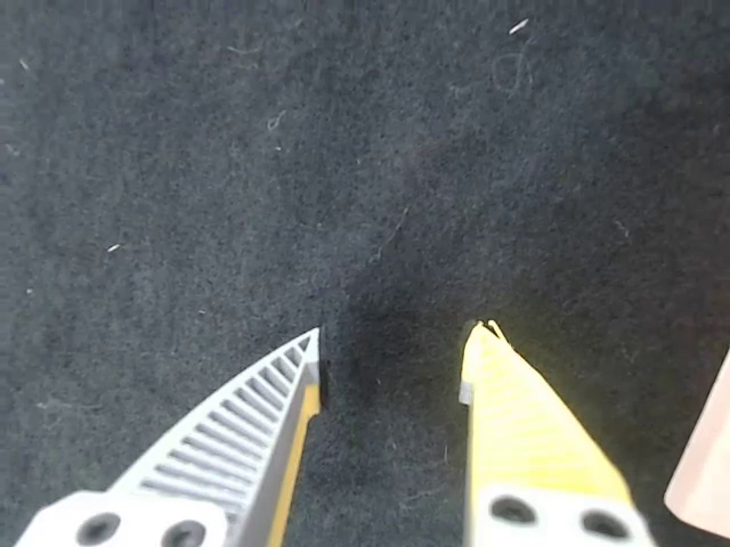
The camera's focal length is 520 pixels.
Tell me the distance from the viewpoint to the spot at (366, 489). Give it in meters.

0.142 meters

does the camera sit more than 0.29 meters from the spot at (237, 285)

no

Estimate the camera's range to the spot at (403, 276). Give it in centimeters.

13.5 centimeters

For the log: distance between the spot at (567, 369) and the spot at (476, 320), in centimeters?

2.6 centimeters

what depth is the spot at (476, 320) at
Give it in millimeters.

134 millimeters

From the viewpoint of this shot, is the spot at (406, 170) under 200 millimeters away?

yes

